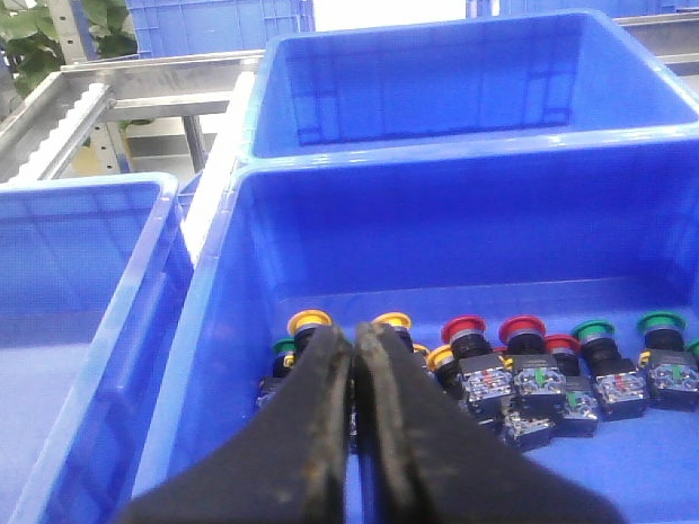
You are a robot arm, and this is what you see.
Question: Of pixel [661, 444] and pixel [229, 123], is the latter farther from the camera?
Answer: yes

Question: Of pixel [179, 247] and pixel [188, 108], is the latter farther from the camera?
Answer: yes

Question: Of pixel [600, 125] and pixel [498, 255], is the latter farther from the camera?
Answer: no

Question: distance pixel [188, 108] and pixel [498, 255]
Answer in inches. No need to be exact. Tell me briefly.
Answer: Pixel [188, 108] and pixel [498, 255] sit about 31 inches from each other.

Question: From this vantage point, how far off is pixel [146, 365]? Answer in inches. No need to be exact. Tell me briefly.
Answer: The estimated depth of pixel [146, 365] from the camera is 15 inches.

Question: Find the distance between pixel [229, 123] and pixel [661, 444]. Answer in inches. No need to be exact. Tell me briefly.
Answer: The straight-line distance between pixel [229, 123] and pixel [661, 444] is 28 inches.

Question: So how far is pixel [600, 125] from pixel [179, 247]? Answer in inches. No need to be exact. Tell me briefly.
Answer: The direct distance between pixel [600, 125] and pixel [179, 247] works out to 20 inches.

